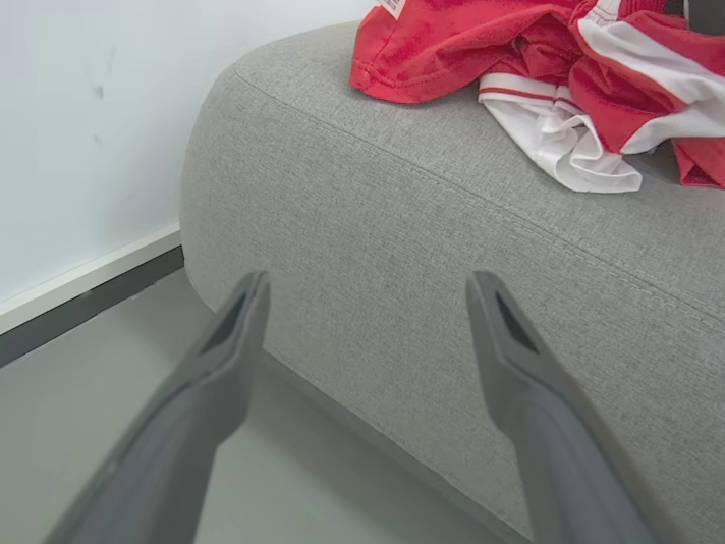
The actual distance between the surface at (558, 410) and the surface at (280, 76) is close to 34.1 centimetres.
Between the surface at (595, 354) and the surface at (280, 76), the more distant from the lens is the surface at (280, 76).
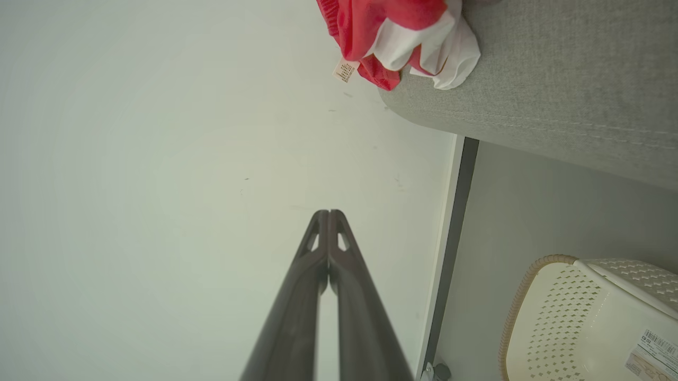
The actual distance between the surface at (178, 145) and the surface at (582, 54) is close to 65.8 centimetres.
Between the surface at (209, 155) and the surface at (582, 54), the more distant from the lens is the surface at (209, 155).
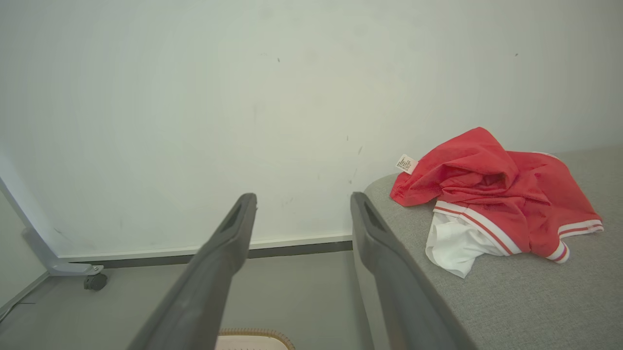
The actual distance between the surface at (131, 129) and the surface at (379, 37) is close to 67.3 centimetres.
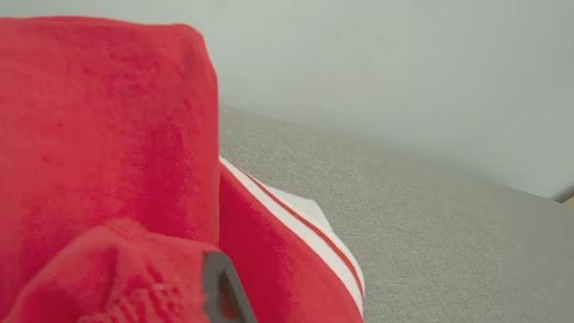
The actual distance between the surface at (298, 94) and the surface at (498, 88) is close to 24.3 centimetres.
